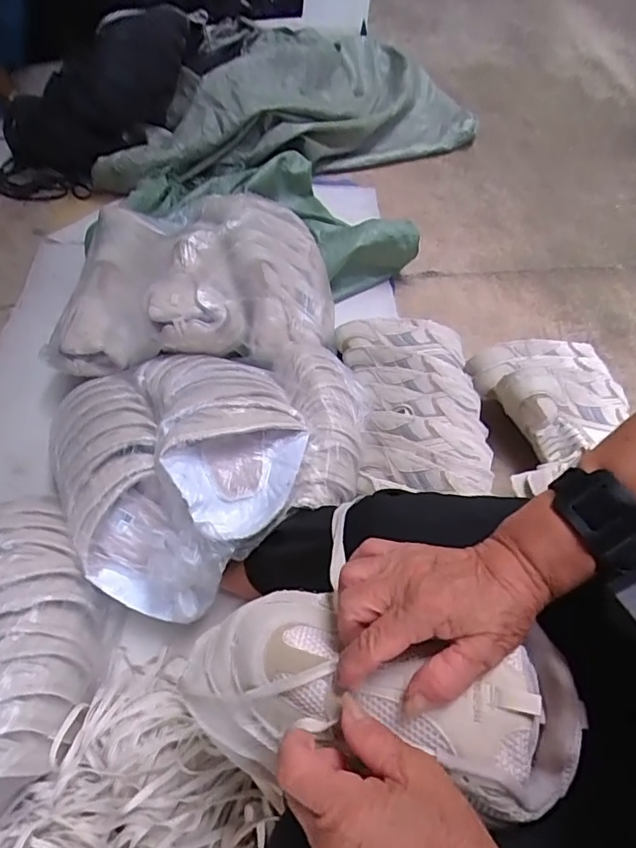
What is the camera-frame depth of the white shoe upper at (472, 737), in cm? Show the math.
Edges: (179, 689), (586, 726)
Real size across the view ≈ 26.5 cm
Apparent size = √((586 − 179)² + (726 − 689)²) = 409 px
Focal length ≈ 550 px
Distance = focal length × real size ÷ apparent size = 550 × 26.5 ÷ 409 = 35.6 cm
